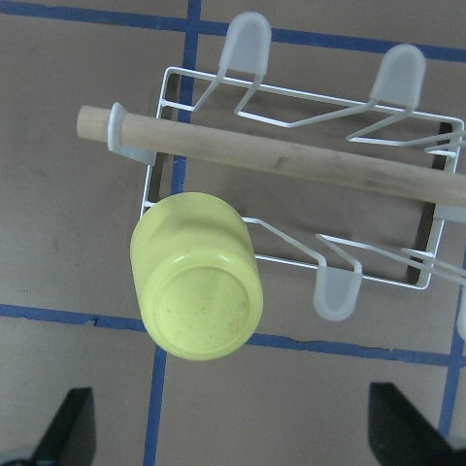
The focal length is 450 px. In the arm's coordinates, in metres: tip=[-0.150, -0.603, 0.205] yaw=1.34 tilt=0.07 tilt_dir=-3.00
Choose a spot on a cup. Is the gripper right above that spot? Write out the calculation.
Cup: pixel (198, 288)
Spot straight below the gripper: (224, 356)
Offset right in the image ≈ -0.012 m
Offset up in the image ≈ 0.033 m
Image right, in the arm's axes = (cos(yaw), sin(yaw)) = (cos(1.34), sin(1.34)) = (0.229, 0.973)
Image up, in the arm's axes = (-sin(yaw), cos(yaw)) = (-0.973, 0.229)
Move = offset right * image right + offset up * image up = -0.012 * (0.229, 0.973) + 0.033 * (-0.973, 0.229) = (-0.035, -0.004) m
New position = tip + move = (-0.150, -0.603) + (-0.035, -0.004) = (-0.185, -0.607) m
Length of the move = sqrt((-0.035)^2 + (-0.004)^2) = 0.035 m
Lined up (within 0.02 m)? 0.035 >= 0.02, so no
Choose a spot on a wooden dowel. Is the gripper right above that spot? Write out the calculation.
Wooden dowel: pixel (263, 154)
Spot straight below the gripper: (224, 356)
Offset right in the image ≈ 0.016 m
Offset up in the image ≈ 0.090 m
Image right, in the arm's axes = (cos(yaw), sin(yaw)) = (cos(1.34), sin(1.34)) = (0.229, 0.973)
Image up, in the arm's axes = (-sin(yaw), cos(yaw)) = (-0.973, 0.229)
Move = offset right * image right + offset up * image up = 0.016 * (0.229, 0.973) + 0.090 * (-0.973, 0.229) = (-0.084, 0.036) m
New position = tip + move = (-0.150, -0.603) + (-0.084, 0.036) = (-0.234, -0.567) m
Length of the move = sqrt((-0.084)^2 + 0.036^2) = 0.091 m
Lined up (within 0.02 m)? 0.091 >= 0.02, so no
